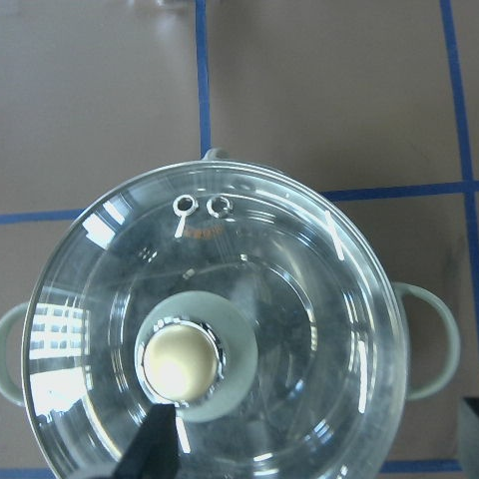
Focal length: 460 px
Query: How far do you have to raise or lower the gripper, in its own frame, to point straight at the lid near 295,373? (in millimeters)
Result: down by 65
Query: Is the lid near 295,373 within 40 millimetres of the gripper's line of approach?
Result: No.
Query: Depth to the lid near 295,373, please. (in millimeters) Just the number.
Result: 360
